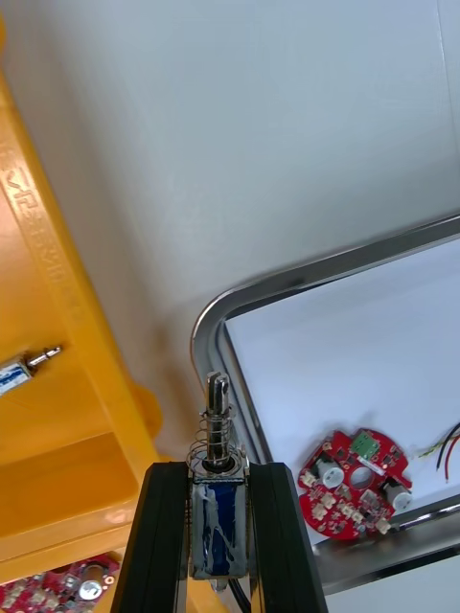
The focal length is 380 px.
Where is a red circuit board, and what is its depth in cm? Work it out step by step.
Pixel: (345, 511)
Opposite edges: (325, 534), (381, 433)
Apparent size = √((381 − 325)² + (534 − 433)²) = 115 px
Actual size ≈ 9.1 cm
Depth = focal length × actual size ÷ apparent size = 380 × 9.1 ÷ 115 = 30.1 cm
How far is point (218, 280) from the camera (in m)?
0.245
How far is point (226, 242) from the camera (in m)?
0.240
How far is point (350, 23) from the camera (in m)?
0.210
